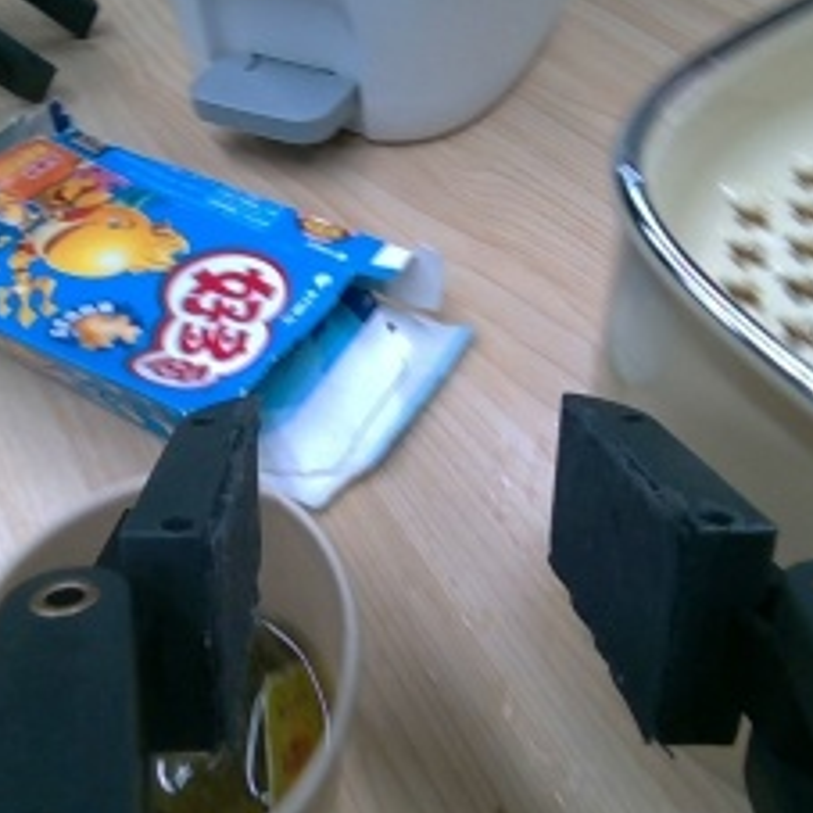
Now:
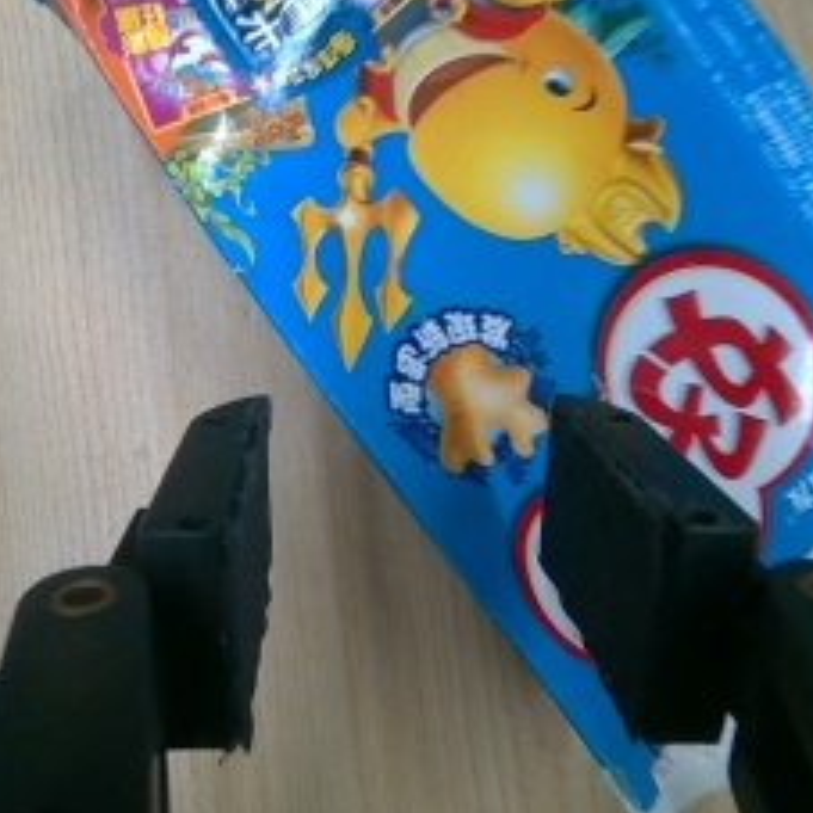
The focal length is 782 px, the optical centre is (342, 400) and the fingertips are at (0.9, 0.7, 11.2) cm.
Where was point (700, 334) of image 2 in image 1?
[214, 281]
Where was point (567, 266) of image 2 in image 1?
[136, 277]
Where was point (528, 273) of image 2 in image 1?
[117, 285]
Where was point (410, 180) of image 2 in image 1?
[48, 271]
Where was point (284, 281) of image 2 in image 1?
out of view
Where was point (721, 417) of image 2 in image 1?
[236, 305]
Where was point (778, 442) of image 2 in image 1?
[270, 305]
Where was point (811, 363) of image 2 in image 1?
[274, 273]
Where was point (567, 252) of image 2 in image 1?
[135, 273]
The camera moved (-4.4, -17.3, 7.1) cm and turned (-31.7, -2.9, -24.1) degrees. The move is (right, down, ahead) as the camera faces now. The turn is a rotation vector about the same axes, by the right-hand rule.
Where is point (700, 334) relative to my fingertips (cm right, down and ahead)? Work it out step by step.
In image 1: (214, 281)
Lens distortion: small
With the camera's turn undone = (214, 281) rotated by (31.7, 2.9, 24.1) degrees = (409, -300)
Parallax in y = -300 - 334 = -634 px
Pixels from centre = -300 - 400 = -700 px
Depth = (focal length * move down - pixels from centre * move ahead) / parallax = (782 * (-17.3) - (-700) * 7.1) / (-634) = (-13528.6 - (-4970)) / (-634) = -8558.6 / (-634) = 13.5 cm
Right of the camera = (x - centre x) * depth / focal length = (700 - 342) * 13.5 / 782 = 6.2 cm
Down from the camera = (y - centre y) * depth / focal length = (334 - 400) * 13.5 / 782 = -1.1 cm
From the fingertips = (right, down, depth) - fingertips = (6.2, -1.1, 13.5) - (0.9, 0.7, 11.2) = (5.3, -1.8, 2.3) cm
Would the fingertips close on that exact spot? no
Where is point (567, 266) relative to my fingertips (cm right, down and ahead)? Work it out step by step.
In image 1: (136, 277)
Lens distortion: small
With the camera's turn undone = (136, 277) rotated by (31.7, 2.9, 24.1) degrees = (318, -354)
Parallax in y = -354 - 266 = -620 px
Pixels from centre = -354 - 400 = -754 px
Depth = (focal length * move down - pixels from centre * move ahead) / parallax = (782 * (-17.3) - (-754) * 7.1) / (-620) = (-13528.6 - (-5353.4)) / (-620) = -8175.2 / (-620) = 13.2 cm
Right of the camera = (x - centre x) * depth / focal length = (567 - 342) * 13.2 / 782 = 3.8 cm
Down from the camera = (y - centre y) * depth / focal length = (266 - 400) * 13.2 / 782 = -2.3 cm
From the fingertips = (right, down, depth) - fingertips = (3.8, -2.3, 13.2) - (0.9, 0.7, 11.2) = (2.9, -3.0, 2.0) cm
Would the fingertips close on that exact spot? no
